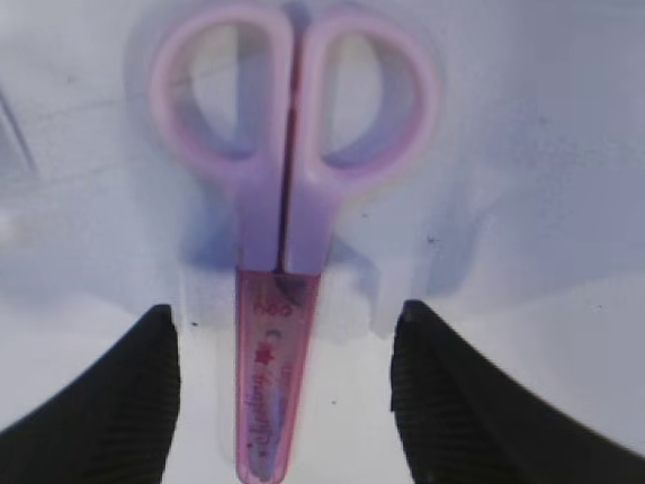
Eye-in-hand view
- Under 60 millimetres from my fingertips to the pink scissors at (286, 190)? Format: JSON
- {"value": true}
